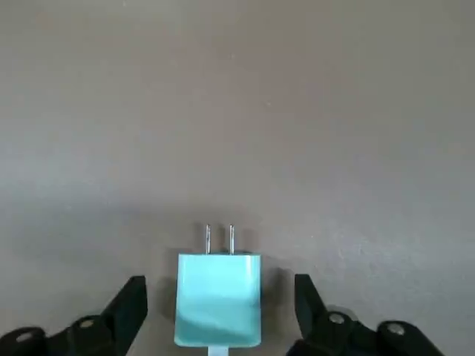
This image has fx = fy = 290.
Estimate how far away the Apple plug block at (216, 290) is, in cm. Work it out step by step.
Actual size ≈ 4.1 cm
Endpoints: (177, 290), (260, 290)
Size in pixels = 260 − 177 = 83 px
Distance = focal length × actual size / size in pixels = 290 × 4.1 / 83 = 14.3 cm
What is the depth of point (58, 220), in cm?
17.2
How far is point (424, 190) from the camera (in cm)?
17.3
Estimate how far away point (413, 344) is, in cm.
8.6
